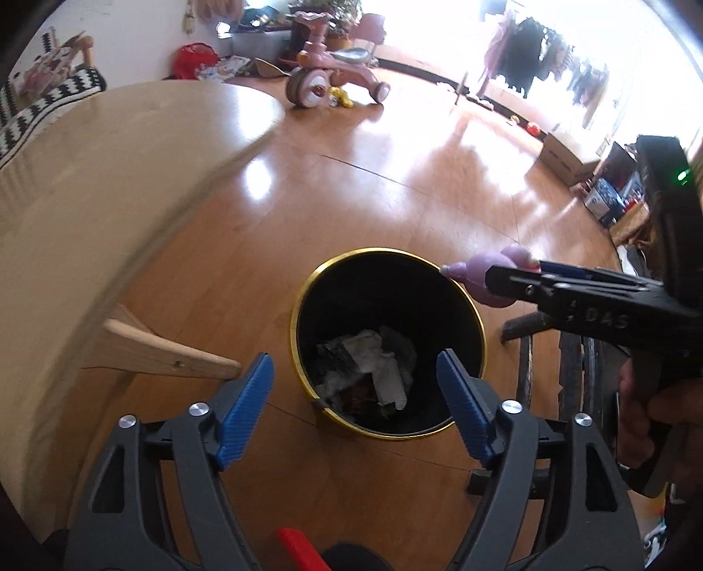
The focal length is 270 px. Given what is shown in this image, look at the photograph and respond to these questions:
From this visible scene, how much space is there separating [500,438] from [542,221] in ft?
4.39

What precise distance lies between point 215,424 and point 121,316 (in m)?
0.32

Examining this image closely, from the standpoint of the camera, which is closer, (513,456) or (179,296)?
(513,456)

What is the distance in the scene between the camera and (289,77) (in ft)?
3.25

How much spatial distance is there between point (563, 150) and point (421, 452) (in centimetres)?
213.5

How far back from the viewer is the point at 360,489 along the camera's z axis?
39.1 centimetres

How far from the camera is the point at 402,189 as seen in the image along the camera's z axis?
874 mm

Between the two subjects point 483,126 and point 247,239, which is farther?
point 483,126

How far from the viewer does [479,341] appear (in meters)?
0.32

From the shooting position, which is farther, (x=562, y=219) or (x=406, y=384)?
(x=562, y=219)

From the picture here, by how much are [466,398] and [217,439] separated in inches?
3.22

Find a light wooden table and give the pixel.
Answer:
(110,197)

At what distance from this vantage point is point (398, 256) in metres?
0.36

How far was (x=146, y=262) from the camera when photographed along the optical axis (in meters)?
0.10

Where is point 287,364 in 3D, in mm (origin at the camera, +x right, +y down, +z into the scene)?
(-127, 154, 501)

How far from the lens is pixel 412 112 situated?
54.70 inches

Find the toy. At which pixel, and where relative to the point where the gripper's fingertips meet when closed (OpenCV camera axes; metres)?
(479, 282), offset (0.091, -0.037, 0.048)

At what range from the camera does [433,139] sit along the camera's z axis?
1.20m

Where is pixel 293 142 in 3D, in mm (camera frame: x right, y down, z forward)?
(-230, -556, 930)
